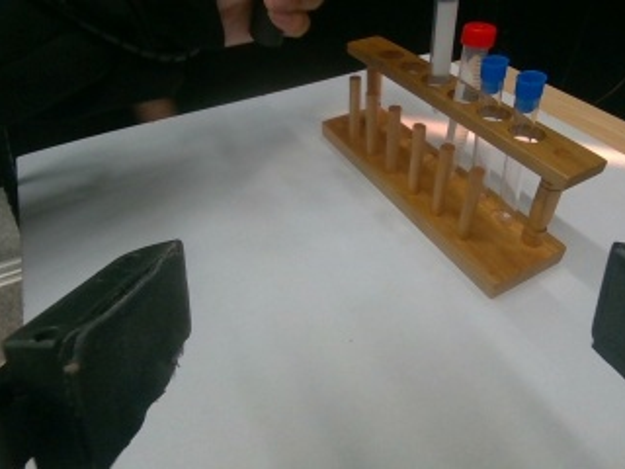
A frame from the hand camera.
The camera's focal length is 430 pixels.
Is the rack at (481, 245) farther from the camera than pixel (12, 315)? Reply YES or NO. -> NO.
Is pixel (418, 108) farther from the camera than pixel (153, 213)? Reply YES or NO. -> YES.
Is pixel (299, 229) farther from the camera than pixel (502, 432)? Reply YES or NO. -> YES.
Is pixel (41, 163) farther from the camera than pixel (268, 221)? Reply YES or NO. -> YES.
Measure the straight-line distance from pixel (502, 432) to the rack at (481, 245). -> 122 millimetres.
